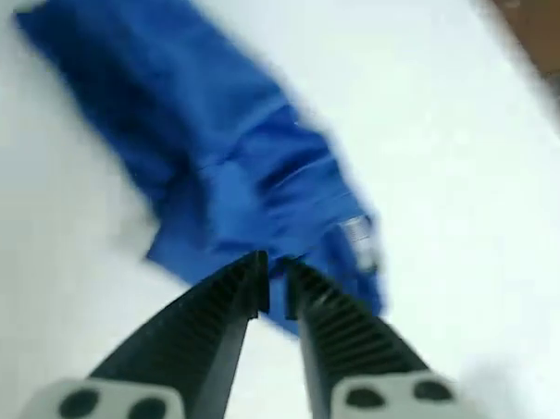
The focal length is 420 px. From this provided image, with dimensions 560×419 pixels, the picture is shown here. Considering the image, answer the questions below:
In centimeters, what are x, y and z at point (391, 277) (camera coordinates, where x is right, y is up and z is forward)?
(8.4, -5.2, 31.4)

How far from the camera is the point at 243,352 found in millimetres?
287

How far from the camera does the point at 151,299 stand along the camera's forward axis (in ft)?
0.905

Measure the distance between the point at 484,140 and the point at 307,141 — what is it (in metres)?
0.157

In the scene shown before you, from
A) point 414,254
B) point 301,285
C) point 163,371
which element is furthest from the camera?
point 414,254

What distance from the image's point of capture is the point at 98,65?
10.54 inches

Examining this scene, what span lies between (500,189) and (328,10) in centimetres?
19.8

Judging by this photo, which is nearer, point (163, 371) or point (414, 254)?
point (163, 371)

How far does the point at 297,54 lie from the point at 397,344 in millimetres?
255

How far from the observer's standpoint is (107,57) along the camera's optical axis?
0.266 metres

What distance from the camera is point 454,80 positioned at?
33.5 cm

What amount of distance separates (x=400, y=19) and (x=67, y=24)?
238mm

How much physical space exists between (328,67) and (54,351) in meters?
0.264

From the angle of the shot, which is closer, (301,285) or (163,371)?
(163,371)

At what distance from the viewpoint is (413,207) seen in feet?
1.051

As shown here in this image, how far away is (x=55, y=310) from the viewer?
0.861 ft

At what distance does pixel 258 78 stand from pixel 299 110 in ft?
0.153

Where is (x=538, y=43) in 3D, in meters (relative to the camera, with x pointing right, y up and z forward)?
(0.645, 0.414, 1.023)

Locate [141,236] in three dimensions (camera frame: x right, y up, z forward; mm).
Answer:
(-91, -18, 277)

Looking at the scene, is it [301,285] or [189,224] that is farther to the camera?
[189,224]

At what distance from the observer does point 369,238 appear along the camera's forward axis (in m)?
0.310

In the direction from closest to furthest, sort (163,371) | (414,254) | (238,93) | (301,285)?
(163,371) < (301,285) < (238,93) < (414,254)

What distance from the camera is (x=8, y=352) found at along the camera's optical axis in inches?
10.08
